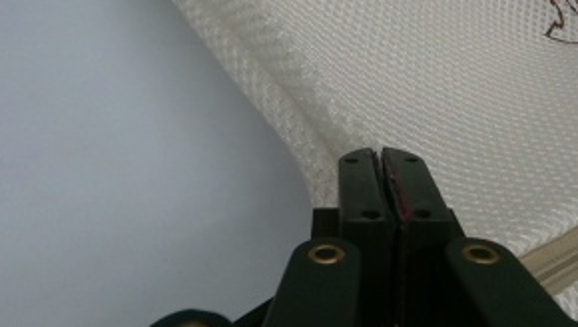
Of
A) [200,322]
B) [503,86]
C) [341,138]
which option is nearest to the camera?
[200,322]

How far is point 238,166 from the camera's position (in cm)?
16.9

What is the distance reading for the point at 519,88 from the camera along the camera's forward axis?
0.617 ft

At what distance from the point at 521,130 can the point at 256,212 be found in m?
0.12

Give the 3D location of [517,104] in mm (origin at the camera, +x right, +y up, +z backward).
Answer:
(102, 26, -183)

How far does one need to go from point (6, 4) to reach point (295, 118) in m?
0.14

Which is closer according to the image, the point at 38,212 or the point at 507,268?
the point at 507,268

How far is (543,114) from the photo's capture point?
0.18m

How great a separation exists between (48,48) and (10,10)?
0.03 metres

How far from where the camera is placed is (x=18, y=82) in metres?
0.18

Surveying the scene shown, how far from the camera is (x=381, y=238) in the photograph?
3.11 inches

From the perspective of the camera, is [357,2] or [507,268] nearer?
[507,268]

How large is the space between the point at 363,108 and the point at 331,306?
12.4 centimetres

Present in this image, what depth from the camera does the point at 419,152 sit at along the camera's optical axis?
6.63 inches

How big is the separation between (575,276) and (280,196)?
0.366 feet

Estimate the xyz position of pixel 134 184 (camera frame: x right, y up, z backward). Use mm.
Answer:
(-55, -8, -163)

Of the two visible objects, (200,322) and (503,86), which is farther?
(503,86)

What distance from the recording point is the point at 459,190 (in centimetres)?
16.0

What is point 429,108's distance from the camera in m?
0.18

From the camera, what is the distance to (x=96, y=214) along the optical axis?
157 mm

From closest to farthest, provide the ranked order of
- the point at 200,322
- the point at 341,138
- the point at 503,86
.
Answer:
the point at 200,322
the point at 341,138
the point at 503,86

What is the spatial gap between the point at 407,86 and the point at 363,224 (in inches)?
4.71

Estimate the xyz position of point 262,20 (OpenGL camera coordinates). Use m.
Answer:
(-0.009, 0.051, -0.157)
